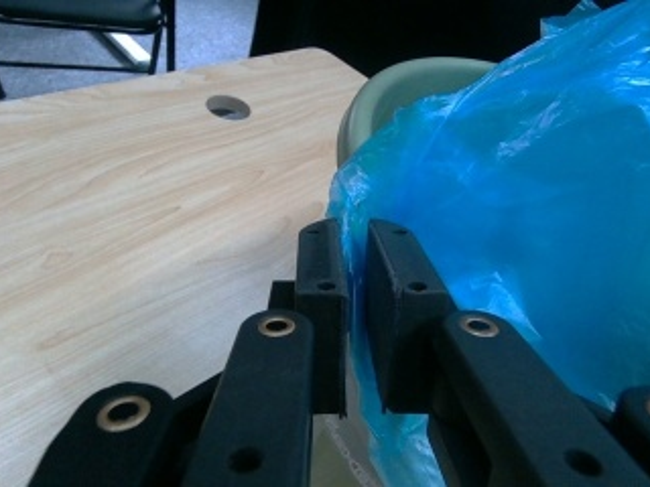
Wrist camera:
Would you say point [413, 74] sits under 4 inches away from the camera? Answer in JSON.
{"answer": false}
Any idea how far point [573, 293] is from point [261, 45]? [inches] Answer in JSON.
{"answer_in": 62.7}
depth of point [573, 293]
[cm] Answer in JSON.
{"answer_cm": 12.8}
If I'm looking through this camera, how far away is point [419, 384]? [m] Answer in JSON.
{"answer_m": 0.082}
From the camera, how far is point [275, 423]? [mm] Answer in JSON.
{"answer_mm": 53}
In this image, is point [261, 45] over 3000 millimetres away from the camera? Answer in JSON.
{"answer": false}
